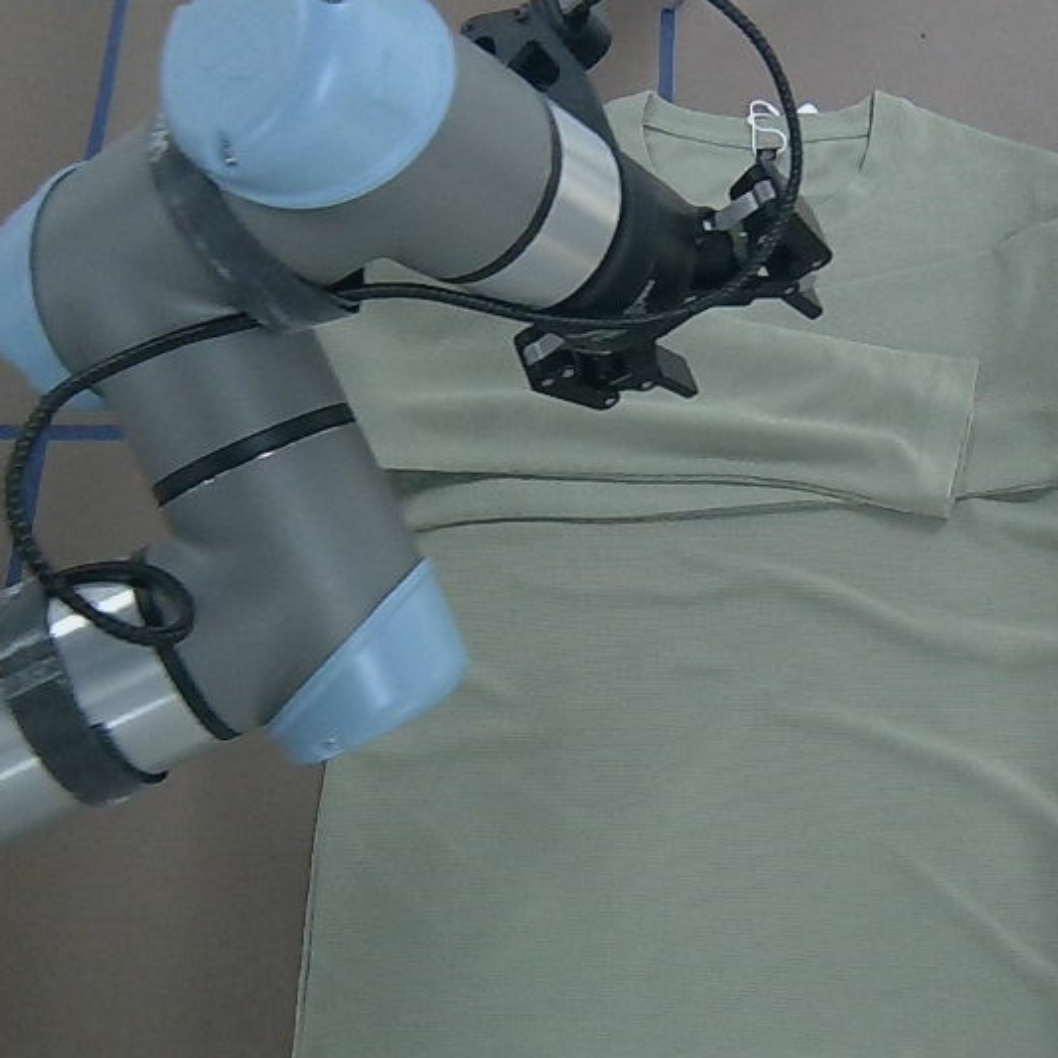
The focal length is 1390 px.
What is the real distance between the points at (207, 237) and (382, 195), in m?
0.06
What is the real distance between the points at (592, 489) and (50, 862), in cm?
38.4
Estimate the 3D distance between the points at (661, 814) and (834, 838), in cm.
10.1
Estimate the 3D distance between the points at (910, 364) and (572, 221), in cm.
45.1
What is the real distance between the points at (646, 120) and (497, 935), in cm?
56.7
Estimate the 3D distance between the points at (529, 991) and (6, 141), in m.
0.70
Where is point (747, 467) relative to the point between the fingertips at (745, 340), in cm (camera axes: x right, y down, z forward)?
0.8, 4.4, 19.7
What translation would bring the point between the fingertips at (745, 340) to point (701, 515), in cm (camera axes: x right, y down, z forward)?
-2.1, 7.5, 18.6
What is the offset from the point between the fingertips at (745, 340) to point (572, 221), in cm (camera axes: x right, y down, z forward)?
-6.7, -0.5, -19.8
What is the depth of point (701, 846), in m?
0.80
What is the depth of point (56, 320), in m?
0.47
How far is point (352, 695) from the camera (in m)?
0.47
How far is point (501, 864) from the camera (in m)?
0.80
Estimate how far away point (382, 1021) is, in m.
0.77
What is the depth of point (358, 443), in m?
0.49
